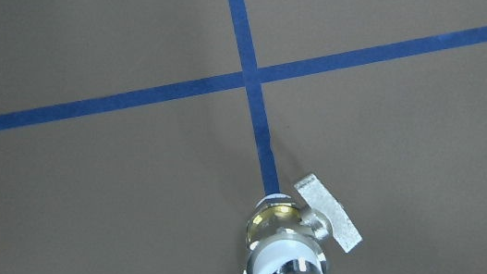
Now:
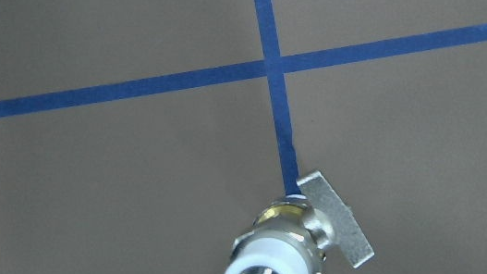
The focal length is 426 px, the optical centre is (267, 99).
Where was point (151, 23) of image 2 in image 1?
[136, 40]
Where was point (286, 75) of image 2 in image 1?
[263, 85]
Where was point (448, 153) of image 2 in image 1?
[415, 153]
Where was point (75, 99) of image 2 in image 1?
[66, 112]
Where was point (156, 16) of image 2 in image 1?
[141, 33]
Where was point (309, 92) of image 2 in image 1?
[285, 100]
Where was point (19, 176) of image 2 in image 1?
[16, 185]
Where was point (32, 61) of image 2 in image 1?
[25, 78]
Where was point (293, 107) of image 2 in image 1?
[270, 115]
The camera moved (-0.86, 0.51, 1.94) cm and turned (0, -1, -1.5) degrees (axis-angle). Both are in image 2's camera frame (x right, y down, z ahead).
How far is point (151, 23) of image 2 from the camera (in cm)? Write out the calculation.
Same point in image 1: (136, 40)
Lens distortion: small
Without the rotation = (136, 40) rotated by (0, 1, 1.5) degrees = (146, 37)
Parallax in y = 37 − 23 = 14 px
Pixels from centre = 37 − 99 = -62 px
Depth = (focal length × move down − pixels from centre × move ahead) ÷ parallax = (426 × 0.51 − (-62) × 1.94) ÷ 14 = (217.26 − (-120.28)) ÷ 14 = 337.54 ÷ 14 = 24.1 cm
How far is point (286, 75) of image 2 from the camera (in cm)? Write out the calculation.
Same point in image 1: (263, 85)
Lens distortion: small
Without the rotation = (263, 85) rotated by (0, 1, 1.5) degrees = (271, 85)
Parallax in x = 271 − 286 = -15 px
Pixels from centre = 271 − 267 = 4 px
Depth = (focal length × move right − pixels from centre × move ahead) ÷ parallax = (426 × (-0.86) − 4 × 1.94) ÷ (-15) = (-366.36 − 7.76) ÷ (-15) = -374.12 ÷ (-15) = 24.9 cm
